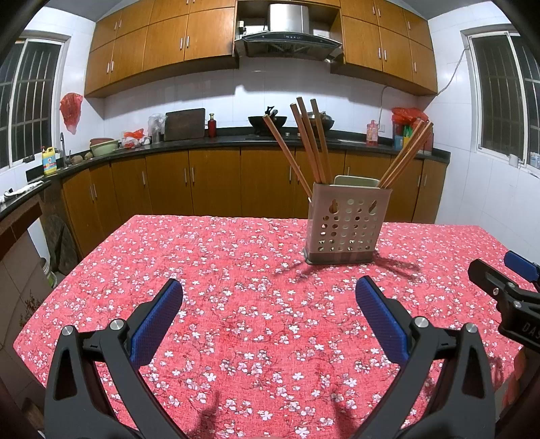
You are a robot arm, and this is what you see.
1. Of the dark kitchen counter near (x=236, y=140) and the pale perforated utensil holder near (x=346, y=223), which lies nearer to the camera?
It looks like the pale perforated utensil holder is nearer.
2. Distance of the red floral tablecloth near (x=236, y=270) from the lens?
The red floral tablecloth near (x=236, y=270) sits about 333 mm away.
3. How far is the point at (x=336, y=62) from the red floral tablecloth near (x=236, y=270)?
Best guess: 1997 mm.
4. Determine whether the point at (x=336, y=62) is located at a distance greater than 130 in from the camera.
No.
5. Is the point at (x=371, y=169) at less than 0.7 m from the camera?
No.
